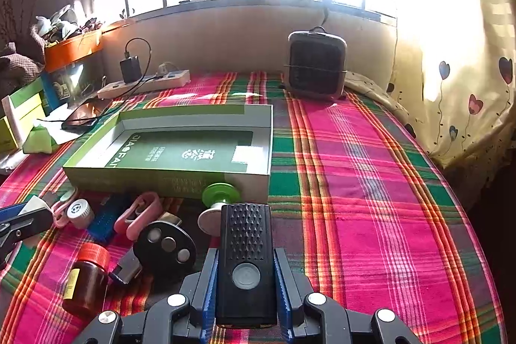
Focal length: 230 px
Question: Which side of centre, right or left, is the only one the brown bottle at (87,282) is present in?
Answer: left

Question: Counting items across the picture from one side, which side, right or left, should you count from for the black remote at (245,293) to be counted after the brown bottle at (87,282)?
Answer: left

